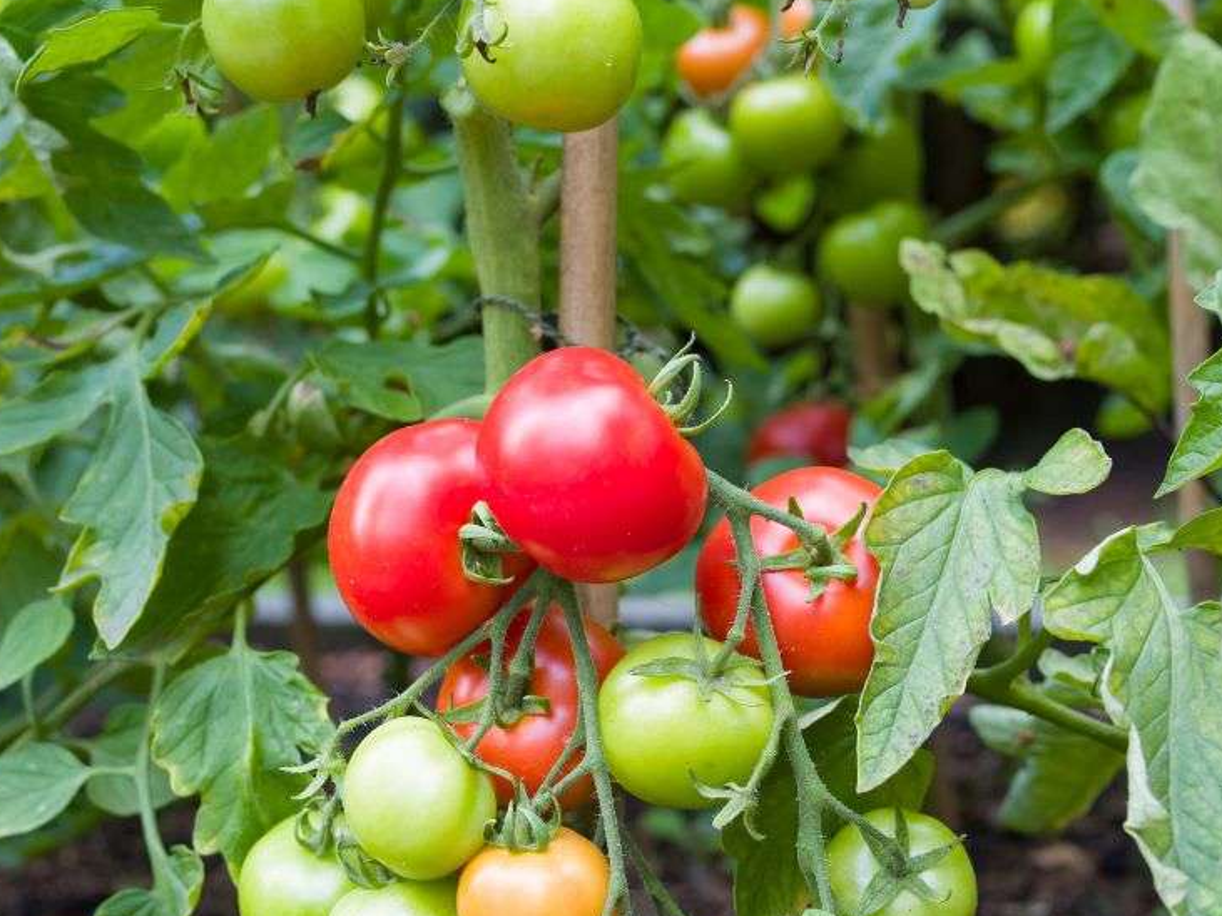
Q: Looking at this photo, what's the depth of point (502, 614)?
A) 0.507 m B) 0.855 m C) 1.441 m
A: B
Q: Compare the depth of point (231, 492) and the orange tomato at (534, 908). Which is farther?
A) point (231, 492) B) the orange tomato at (534, 908)
A: A
Q: What's the depth of the cluster of red tomatoes at (493, 748) in this frame?
A) 1.782 m B) 0.849 m C) 0.404 m D) 0.193 m
A: B
Q: How much extra distance from the camera does point (965, 288) have compared with point (599, 62)?
A) 0.725 m B) 0.367 m C) 1.431 m
A: B
Q: depth from camera for the red tomato at (589, 467)
A) 0.804 m B) 1.632 m C) 0.396 m
A: A
Q: Give me the direct distance from point (965, 288) to the orange tomato at (534, 908).
A) 0.449 m B) 0.287 m
A: A
